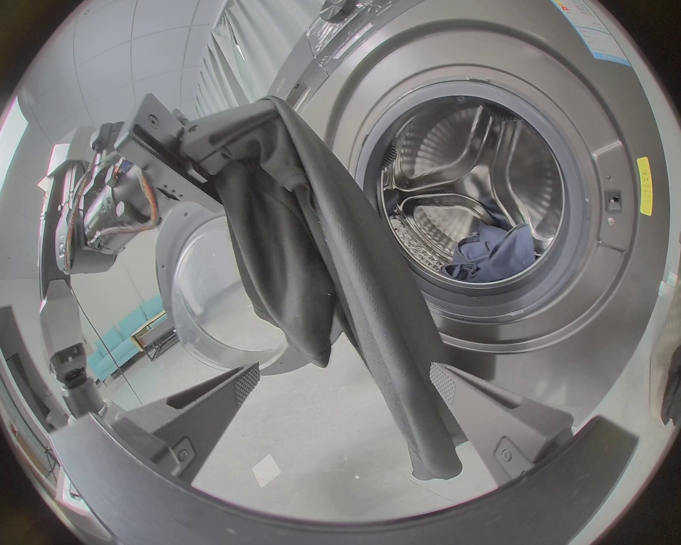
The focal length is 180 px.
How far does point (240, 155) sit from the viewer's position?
104 millimetres

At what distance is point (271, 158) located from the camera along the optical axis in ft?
0.330

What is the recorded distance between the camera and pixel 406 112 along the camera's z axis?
16.9 cm

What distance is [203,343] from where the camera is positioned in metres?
0.348

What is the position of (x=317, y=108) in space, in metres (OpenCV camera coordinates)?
(-0.038, -0.265, 0.236)

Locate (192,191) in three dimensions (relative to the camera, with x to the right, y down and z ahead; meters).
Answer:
(-0.109, -0.059, 0.106)

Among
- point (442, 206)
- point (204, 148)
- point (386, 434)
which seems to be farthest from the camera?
point (442, 206)

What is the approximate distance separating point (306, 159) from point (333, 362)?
72.6 centimetres

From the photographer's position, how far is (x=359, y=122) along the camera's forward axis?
8.70 inches

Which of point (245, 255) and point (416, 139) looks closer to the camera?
point (245, 255)

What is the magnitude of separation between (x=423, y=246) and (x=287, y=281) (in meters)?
0.535

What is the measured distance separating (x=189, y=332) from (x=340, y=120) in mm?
513

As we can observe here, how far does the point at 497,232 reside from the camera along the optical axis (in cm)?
34.7

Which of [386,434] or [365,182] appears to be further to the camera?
[386,434]

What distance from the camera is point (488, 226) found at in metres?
0.369

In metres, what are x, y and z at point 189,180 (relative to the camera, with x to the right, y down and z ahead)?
(-0.104, -0.063, 0.096)

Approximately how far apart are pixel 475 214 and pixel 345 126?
15.47 inches

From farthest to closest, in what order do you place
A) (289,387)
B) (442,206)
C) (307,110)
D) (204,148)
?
(289,387), (442,206), (307,110), (204,148)

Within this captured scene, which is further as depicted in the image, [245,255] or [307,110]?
[307,110]

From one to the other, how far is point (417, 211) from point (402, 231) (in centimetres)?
8.1

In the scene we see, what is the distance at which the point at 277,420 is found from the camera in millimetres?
507

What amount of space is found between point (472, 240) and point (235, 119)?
440 millimetres

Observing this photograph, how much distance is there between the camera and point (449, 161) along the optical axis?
0.385m
